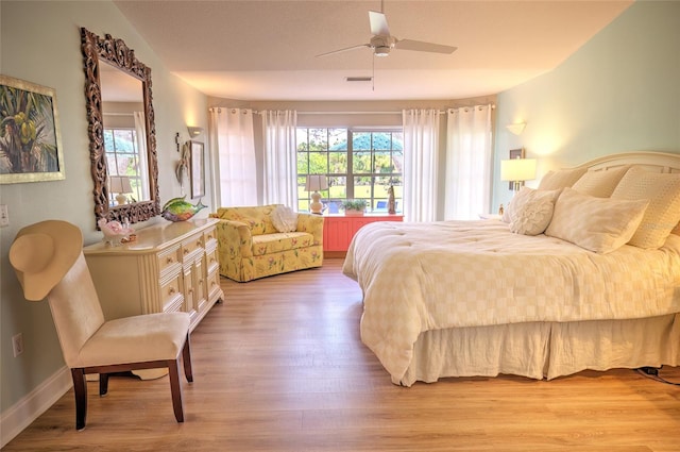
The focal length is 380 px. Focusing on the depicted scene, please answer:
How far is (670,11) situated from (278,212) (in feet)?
14.2

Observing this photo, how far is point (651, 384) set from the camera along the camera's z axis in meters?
2.36

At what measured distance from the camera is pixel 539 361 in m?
2.39

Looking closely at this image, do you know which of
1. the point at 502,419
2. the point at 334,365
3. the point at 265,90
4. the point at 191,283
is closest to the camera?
the point at 502,419

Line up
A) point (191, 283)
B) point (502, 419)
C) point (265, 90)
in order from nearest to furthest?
point (502, 419) → point (191, 283) → point (265, 90)

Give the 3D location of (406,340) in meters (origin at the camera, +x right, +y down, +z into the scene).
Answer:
(0.38, 0.66, 2.20)

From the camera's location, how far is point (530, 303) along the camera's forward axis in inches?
88.7

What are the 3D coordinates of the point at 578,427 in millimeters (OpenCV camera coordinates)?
(1237, 1041, 1985)

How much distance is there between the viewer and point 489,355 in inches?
94.7

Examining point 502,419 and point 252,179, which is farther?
point 252,179

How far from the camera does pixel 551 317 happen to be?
7.44ft

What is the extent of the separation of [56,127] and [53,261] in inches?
37.7

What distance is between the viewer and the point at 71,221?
8.00ft

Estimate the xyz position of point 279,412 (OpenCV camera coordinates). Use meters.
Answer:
(-0.33, 1.03, 2.12)

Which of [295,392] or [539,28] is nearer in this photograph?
[295,392]

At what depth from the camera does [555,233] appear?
2895 millimetres

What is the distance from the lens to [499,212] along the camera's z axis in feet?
16.5

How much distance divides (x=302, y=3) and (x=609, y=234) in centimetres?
284

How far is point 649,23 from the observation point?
2971 mm

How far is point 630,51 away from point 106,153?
4.24 m

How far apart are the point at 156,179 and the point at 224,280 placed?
1598 millimetres

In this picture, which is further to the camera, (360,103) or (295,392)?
(360,103)

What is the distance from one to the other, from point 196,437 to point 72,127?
6.73 feet
